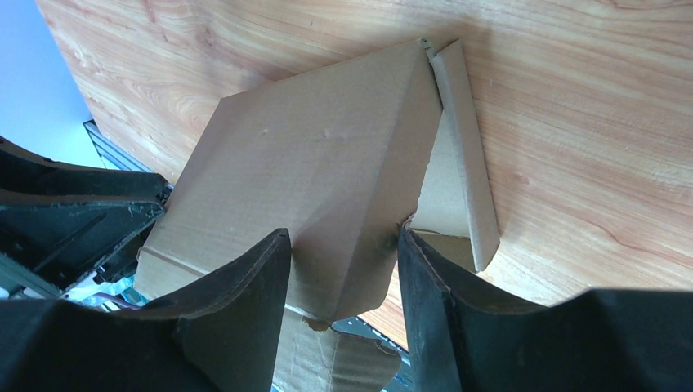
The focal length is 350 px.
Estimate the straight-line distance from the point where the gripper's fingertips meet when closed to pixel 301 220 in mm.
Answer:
16

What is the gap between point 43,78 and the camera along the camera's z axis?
595mm

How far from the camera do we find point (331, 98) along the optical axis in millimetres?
187

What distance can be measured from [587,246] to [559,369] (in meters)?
0.19

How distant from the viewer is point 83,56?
0.51m

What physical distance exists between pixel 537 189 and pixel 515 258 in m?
0.06

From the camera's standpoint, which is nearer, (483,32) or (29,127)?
(483,32)

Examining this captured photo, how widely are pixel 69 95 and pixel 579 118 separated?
791 millimetres

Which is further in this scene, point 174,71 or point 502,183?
point 174,71

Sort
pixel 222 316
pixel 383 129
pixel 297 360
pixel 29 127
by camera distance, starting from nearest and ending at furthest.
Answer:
pixel 222 316
pixel 297 360
pixel 383 129
pixel 29 127

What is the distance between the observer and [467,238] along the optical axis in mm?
249

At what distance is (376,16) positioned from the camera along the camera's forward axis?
0.20 m

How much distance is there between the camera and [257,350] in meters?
0.10

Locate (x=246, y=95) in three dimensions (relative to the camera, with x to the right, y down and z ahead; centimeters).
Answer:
(-7.1, -7.2, 25.6)

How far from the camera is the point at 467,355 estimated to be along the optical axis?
2.43 inches

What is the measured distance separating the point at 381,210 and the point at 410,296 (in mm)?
40

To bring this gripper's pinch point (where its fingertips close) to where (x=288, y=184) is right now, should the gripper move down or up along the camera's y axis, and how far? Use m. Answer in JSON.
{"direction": "up", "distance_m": 0.023}

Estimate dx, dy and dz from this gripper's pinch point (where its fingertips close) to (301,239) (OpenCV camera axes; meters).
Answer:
(-0.012, 0.002, 0.004)

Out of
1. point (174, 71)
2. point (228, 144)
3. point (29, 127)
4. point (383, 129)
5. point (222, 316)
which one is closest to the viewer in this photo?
point (222, 316)

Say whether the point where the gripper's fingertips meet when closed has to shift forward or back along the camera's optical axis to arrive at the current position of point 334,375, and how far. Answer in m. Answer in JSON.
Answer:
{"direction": "back", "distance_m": 0.027}

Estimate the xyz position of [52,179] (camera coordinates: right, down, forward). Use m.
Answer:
(-0.215, -0.011, 0.257)

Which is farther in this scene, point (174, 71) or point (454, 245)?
point (174, 71)

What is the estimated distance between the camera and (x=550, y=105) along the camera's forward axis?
0.17 meters

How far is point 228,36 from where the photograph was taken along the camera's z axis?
28.9 centimetres

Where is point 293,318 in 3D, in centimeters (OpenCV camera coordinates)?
(-1.9, 4.8, 13.6)

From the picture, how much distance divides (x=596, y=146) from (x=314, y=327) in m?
0.16

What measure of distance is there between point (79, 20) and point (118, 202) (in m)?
0.37
